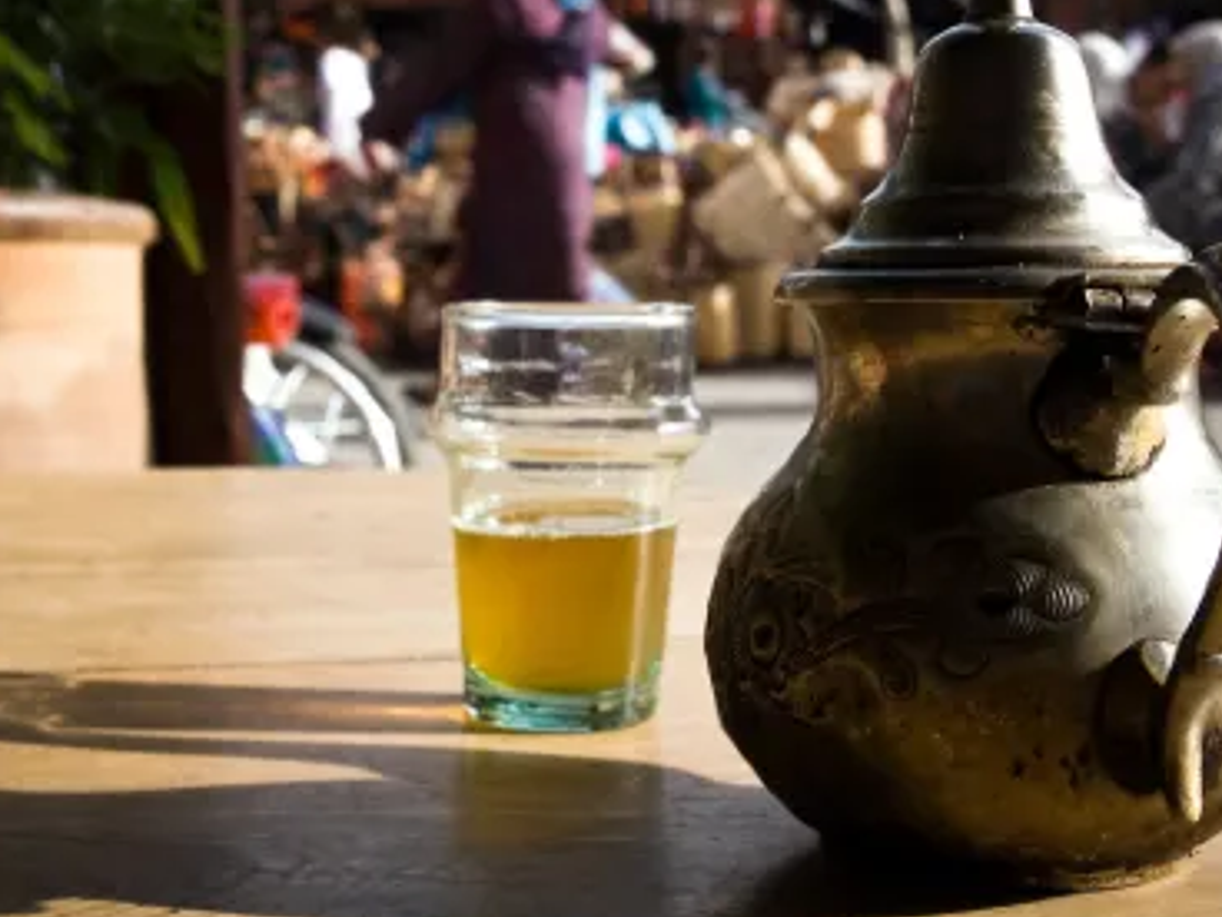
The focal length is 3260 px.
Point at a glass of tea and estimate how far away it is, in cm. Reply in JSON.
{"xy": [566, 503], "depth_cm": 77.2}
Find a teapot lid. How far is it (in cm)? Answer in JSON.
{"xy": [997, 141], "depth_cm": 62.2}
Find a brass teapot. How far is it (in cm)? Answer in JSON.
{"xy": [1027, 493], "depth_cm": 61.2}
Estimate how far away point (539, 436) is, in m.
0.769
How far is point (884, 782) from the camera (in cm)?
61.1
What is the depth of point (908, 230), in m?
0.624
